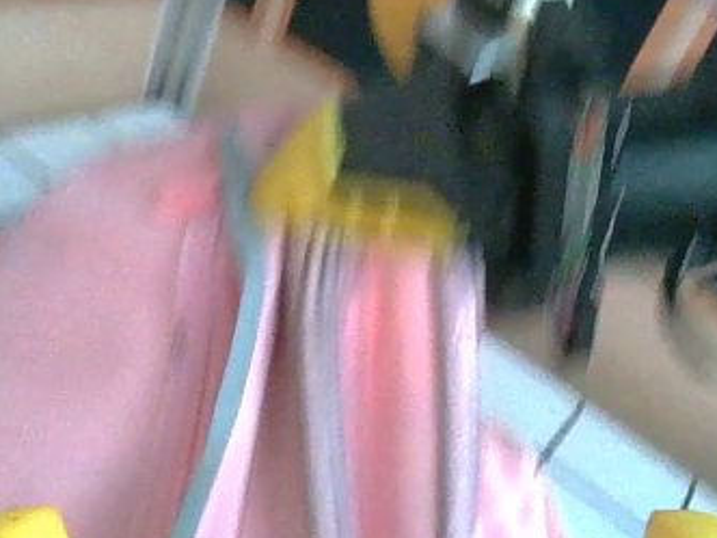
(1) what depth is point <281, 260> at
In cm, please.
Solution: 23.6 centimeters
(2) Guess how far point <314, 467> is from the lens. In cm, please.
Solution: 20.5 centimeters
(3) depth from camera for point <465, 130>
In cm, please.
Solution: 23.6 centimeters
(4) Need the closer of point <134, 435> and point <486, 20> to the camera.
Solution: Point <134, 435>
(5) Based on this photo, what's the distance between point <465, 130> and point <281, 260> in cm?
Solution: 6.2 centimeters
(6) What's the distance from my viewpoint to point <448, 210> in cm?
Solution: 22.4 centimeters
